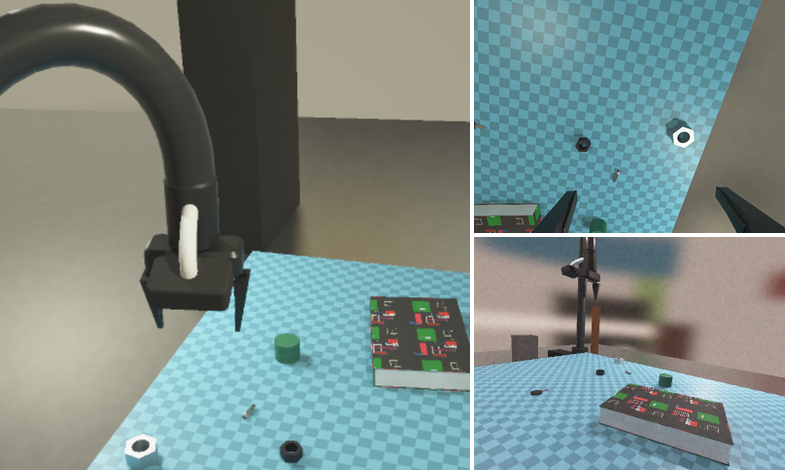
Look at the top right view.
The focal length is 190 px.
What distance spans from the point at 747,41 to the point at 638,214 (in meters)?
1.08

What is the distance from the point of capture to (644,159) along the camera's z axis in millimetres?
395

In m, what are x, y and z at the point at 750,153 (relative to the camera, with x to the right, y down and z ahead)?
(0.795, 0.247, 1.301)

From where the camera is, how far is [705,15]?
310 millimetres

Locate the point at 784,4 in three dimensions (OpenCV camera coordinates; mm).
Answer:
(799, -582, 1000)

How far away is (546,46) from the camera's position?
30.4 centimetres

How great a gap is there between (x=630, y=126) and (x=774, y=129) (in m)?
1.28

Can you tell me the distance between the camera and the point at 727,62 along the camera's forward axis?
0.34m

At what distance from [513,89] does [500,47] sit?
0.242ft

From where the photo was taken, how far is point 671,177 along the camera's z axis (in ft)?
1.36

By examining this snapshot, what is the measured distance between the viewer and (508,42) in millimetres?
296

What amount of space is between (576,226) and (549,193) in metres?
0.11

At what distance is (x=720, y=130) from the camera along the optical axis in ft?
4.01

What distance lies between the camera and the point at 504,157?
1.204 ft

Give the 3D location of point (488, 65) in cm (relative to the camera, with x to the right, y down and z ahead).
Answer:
(-24.7, -8.9, 30.5)

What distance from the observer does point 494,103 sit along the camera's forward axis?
1.077ft
